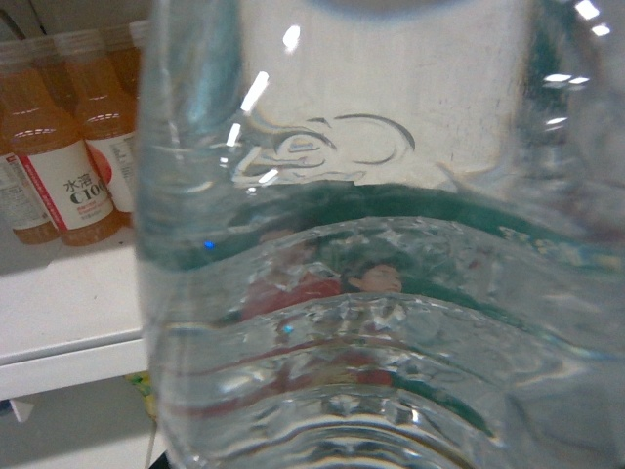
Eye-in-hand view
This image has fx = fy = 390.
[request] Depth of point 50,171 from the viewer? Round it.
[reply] 38 centimeters
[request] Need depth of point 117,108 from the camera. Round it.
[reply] 38 centimeters
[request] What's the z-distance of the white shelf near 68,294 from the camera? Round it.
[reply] 36 centimeters
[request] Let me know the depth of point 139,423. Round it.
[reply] 58 centimeters
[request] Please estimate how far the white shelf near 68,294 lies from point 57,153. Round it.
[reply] 14 centimeters
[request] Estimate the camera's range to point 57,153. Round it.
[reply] 37 centimeters
